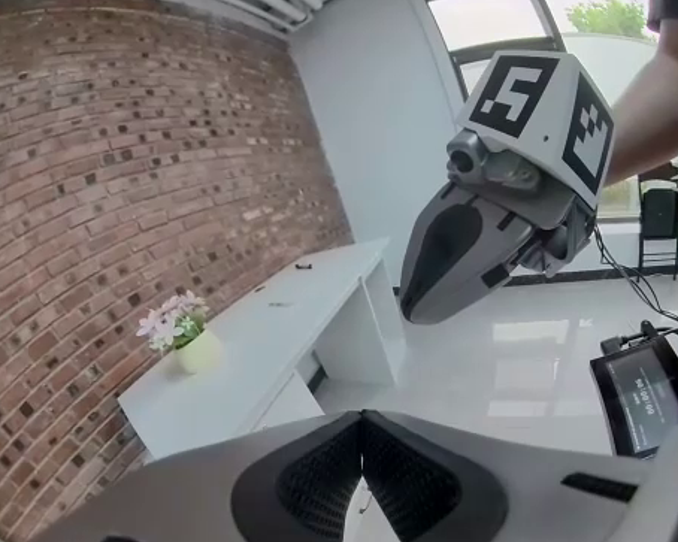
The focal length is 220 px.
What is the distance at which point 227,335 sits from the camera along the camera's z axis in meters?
0.70

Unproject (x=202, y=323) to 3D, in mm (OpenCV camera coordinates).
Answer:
(-395, 141, 595)

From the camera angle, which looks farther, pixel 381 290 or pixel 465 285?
pixel 381 290

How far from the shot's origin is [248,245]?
116.5cm

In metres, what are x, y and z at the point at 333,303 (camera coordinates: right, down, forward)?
(-0.016, 0.097, 0.665)

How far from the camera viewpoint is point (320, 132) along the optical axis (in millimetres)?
1842

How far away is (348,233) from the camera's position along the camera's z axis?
6.731 ft

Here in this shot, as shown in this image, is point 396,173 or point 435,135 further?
point 396,173

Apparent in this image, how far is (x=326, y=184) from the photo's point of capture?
185.1cm

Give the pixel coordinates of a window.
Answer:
(541, 18)

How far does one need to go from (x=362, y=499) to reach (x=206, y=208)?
1.24m

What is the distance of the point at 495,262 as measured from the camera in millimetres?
121

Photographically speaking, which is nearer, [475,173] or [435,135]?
[475,173]

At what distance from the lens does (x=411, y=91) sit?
1.42 m

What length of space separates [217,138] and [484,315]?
199.3cm

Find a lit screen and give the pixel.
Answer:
(635,400)

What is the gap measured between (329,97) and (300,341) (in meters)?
1.99

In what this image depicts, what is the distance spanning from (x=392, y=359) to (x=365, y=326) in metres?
0.38

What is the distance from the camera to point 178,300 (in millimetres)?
559
